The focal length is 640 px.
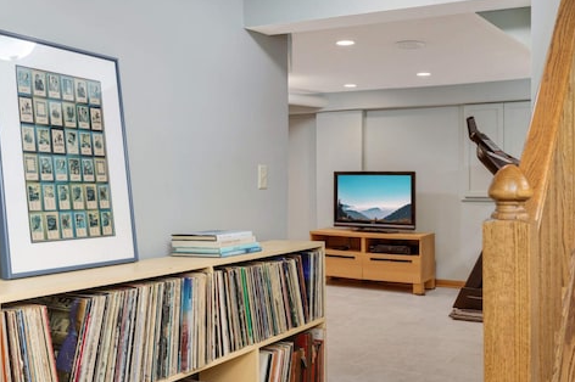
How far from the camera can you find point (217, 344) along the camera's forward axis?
2443 mm

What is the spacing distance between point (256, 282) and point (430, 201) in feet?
17.2

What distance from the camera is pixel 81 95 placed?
7.18 ft

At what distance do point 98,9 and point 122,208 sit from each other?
74cm

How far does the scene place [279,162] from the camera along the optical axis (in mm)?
3443

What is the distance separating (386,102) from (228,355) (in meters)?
5.52

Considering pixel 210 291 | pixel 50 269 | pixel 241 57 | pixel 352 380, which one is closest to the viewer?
pixel 50 269

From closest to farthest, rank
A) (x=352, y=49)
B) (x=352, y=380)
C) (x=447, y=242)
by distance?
1. (x=352, y=380)
2. (x=352, y=49)
3. (x=447, y=242)

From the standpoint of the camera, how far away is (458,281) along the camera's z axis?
739 cm

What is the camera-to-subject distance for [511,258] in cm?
119

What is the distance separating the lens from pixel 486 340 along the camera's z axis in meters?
1.22

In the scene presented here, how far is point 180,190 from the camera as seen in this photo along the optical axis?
2.73m

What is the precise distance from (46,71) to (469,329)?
430 centimetres

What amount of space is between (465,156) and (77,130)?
5.85 metres

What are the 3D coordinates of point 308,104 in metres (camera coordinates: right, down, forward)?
(0.26, -1.07, 7.77)

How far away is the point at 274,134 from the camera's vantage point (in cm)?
340

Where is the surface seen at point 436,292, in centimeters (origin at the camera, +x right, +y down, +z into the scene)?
(166, 113, 709)

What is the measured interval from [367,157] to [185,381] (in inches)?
224

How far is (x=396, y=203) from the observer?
729 cm

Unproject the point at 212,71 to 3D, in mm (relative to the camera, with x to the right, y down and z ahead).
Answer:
(-345, -554, 2921)

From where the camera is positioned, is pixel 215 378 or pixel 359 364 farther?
pixel 359 364

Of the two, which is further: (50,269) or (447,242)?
(447,242)

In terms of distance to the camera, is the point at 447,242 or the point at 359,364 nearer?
the point at 359,364
